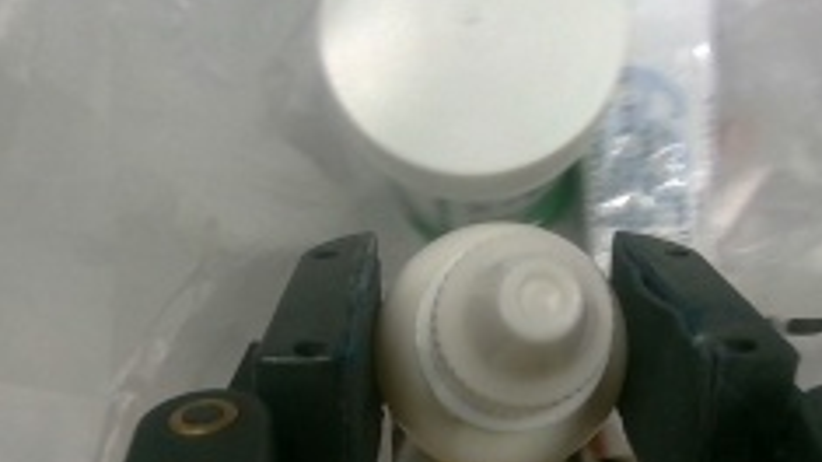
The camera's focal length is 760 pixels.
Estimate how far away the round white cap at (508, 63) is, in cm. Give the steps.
True size ≈ 3.9 cm
Edges: (323, 63), (620, 63)
Size in the image = 620 - 323 = 297 px
Depth = focal length × true size / size in the image = 760 × 3.9 / 297 = 10.0 cm
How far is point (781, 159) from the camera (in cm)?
13.4
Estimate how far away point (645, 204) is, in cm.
13.6
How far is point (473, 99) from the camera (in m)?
0.098
